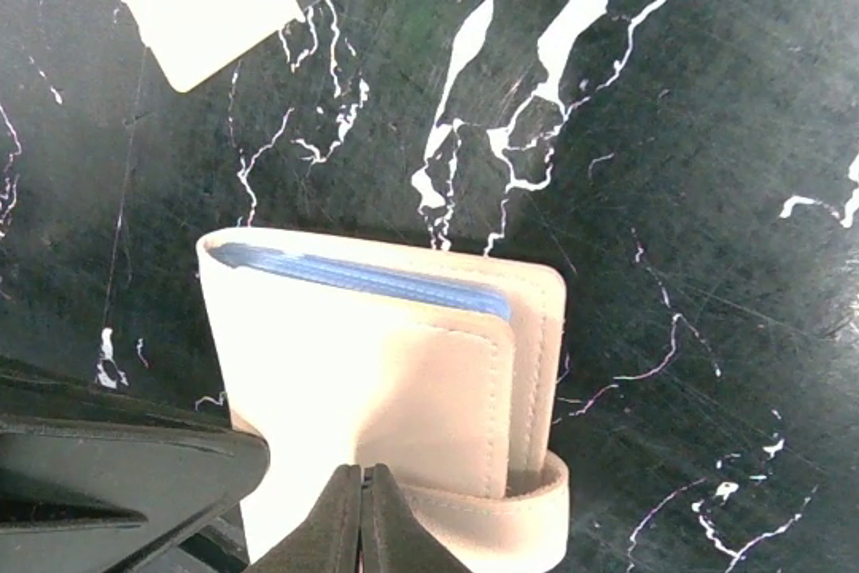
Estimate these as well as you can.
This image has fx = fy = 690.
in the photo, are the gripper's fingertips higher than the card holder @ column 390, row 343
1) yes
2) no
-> 2
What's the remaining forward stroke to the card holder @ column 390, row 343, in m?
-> 0.014 meters
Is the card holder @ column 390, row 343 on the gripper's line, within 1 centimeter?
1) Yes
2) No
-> 2
